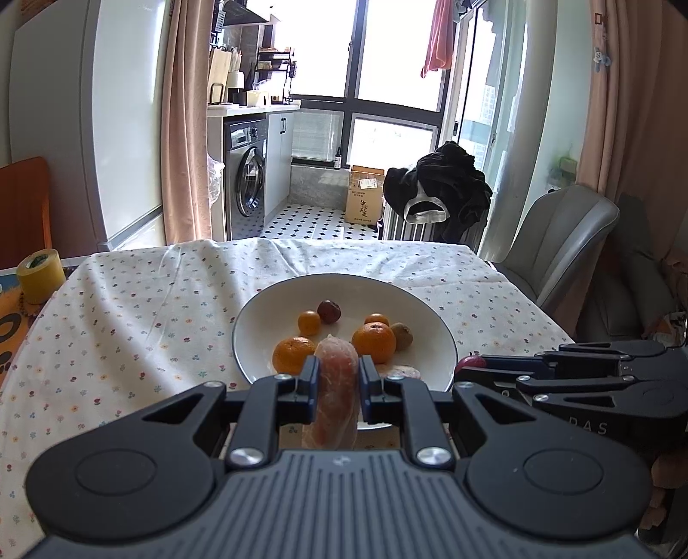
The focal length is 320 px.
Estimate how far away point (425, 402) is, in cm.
8.2
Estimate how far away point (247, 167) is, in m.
1.697
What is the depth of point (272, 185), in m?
2.284
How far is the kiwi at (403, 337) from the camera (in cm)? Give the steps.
Actual span ≈ 2.8 cm
Endpoints: (399, 322), (406, 349)
Apparent span = √((406 - 399)² + (349 - 322)²) = 28 px
Depth = focal length × actual span / apparent span = 320 × 2.8 / 28 = 32.0 cm
